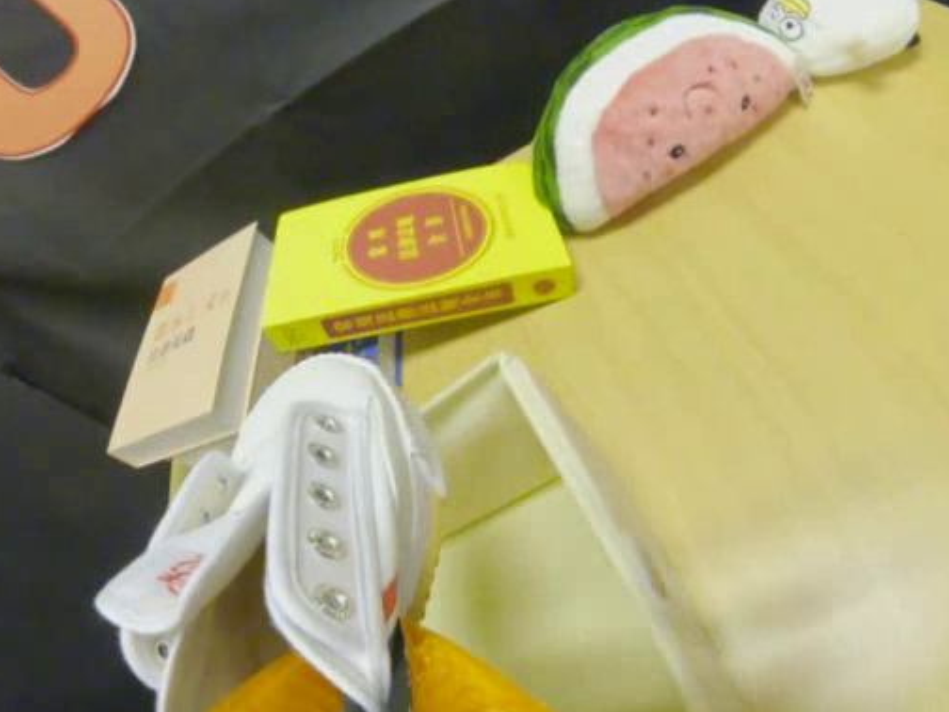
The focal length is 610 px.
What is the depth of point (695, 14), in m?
0.417
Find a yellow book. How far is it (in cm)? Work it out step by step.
Location: (418, 253)
Edge pixels: (270, 282), (556, 226)
Span in the image = sqrt((556 - 270)^2 + (282 - 226)^2) = 291 px
True span ≈ 25.8 cm
Distance from the camera = focal length * true span / span in the image = 610 * 25.8 / 291 = 54.1 cm
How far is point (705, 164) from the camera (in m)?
0.501
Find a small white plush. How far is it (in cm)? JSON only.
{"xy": [836, 14], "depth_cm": 36.8}
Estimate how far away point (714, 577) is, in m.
0.294
